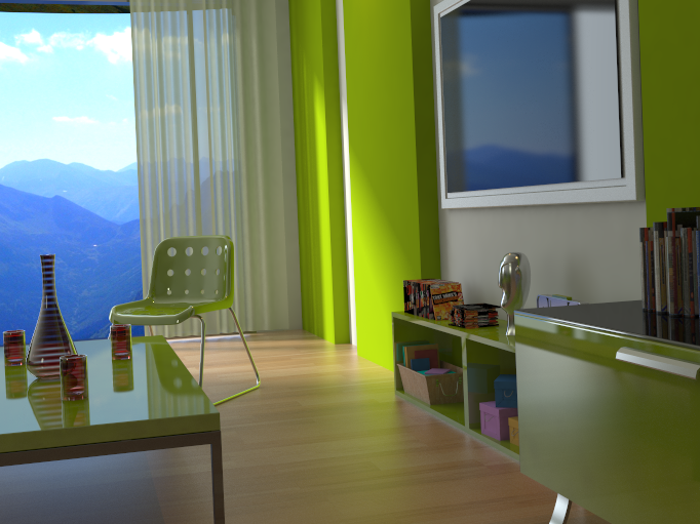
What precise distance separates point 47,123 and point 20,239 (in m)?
1.59

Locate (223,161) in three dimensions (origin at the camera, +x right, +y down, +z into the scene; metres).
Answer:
(-0.89, -0.71, 6.38)

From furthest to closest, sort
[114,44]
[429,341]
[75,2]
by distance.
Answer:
[114,44] → [75,2] → [429,341]

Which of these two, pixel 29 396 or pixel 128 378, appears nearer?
pixel 29 396

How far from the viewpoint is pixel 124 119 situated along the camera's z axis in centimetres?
1225

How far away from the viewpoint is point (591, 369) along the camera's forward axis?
1.94 meters

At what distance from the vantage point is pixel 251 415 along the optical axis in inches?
152

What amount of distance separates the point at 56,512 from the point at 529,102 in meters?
2.12

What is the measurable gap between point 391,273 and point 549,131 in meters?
1.67

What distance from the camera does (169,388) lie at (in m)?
2.68

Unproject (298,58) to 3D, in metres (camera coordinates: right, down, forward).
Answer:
(-0.37, -1.44, 6.41)

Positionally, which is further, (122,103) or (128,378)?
(122,103)

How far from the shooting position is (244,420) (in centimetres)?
377

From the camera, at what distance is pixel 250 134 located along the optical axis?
645cm

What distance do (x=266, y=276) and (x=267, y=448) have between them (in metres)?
3.23

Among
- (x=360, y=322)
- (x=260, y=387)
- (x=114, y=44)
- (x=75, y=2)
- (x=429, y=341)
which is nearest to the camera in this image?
(x=429, y=341)

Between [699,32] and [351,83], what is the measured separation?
121 inches

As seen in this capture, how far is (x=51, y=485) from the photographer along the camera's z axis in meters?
2.95

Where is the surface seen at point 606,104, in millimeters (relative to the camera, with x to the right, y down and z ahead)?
(805, -497, 2857)

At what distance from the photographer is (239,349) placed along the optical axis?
5.83 m

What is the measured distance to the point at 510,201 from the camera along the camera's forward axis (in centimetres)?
353

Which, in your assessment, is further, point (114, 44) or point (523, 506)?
point (114, 44)

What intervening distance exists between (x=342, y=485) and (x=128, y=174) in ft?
33.1
